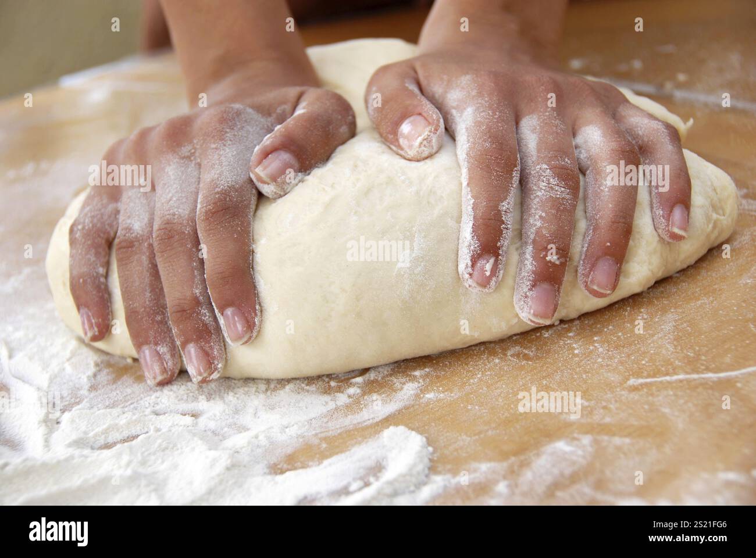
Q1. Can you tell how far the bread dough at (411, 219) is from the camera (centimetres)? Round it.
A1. Somewhere near 36 cm.

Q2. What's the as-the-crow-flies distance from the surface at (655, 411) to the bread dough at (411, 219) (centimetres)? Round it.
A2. About 11 cm apart.

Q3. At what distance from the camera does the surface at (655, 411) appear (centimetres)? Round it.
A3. About 33 cm from the camera.

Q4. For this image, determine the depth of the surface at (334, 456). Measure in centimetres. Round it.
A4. Depth: 33 cm.

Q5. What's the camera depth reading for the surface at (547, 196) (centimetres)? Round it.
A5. Around 36 cm.

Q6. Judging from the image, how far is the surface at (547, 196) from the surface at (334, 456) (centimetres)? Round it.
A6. They're about 12 cm apart.

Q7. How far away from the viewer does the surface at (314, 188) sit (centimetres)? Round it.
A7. I'd estimate 37 cm.

